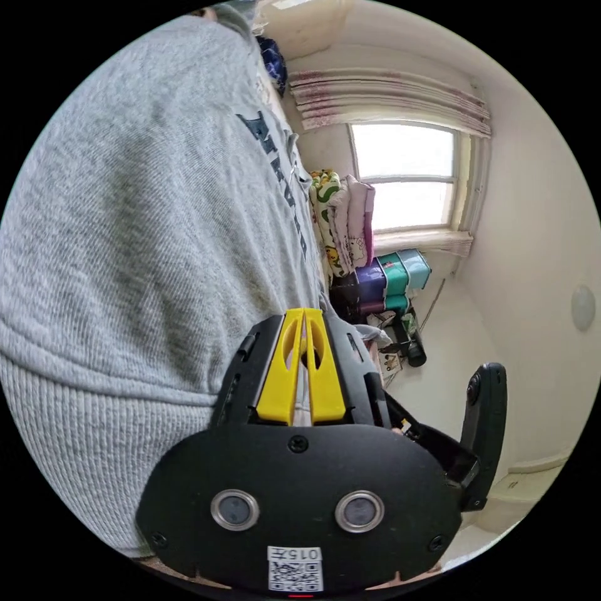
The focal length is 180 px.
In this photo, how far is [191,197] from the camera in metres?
0.08

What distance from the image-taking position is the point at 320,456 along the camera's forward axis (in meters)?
0.04

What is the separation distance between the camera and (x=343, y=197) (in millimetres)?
1341

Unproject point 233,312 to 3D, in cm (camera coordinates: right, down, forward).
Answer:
(-5.1, 0.5, 12.6)

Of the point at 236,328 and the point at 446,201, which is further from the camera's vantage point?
the point at 446,201

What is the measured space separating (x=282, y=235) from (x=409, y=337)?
2602 millimetres

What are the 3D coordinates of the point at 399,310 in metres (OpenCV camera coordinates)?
(1.524, 0.072, 2.509)

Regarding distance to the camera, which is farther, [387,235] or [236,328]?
[387,235]

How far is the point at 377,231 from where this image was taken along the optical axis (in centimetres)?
251.0

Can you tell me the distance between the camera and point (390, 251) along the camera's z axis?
94.51 inches

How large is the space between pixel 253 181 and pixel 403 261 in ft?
8.72

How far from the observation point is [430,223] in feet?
7.50

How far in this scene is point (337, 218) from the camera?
1450mm

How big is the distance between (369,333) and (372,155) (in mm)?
2296

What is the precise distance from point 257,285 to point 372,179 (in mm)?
2637

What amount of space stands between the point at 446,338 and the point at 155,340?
343.3 centimetres

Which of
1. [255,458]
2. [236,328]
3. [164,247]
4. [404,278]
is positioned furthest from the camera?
[404,278]

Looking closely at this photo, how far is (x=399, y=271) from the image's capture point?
2.23m

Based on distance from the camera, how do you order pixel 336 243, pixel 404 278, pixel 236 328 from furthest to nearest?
pixel 404 278, pixel 336 243, pixel 236 328

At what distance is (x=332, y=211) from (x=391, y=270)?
1.37 meters

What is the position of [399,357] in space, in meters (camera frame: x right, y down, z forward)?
(1.456, 0.774, 2.349)

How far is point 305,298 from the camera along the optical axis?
402 millimetres
